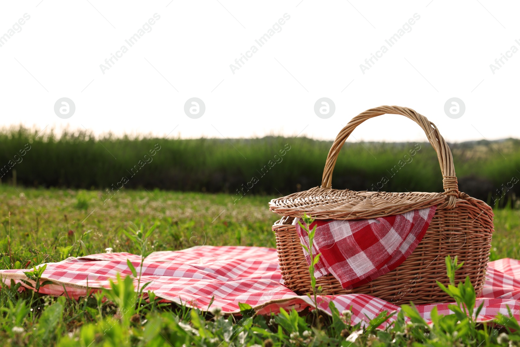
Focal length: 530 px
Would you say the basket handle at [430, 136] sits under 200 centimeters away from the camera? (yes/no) yes
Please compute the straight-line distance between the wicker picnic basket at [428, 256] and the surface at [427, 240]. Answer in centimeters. It's about 2.7 centimeters.
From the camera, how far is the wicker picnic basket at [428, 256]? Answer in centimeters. The depth is 88.4 centimeters.
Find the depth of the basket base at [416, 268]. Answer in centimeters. It's roughly 88.3 centimeters from the lens.
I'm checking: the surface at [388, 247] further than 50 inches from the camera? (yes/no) no
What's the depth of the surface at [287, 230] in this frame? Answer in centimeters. 95.6 centimeters.
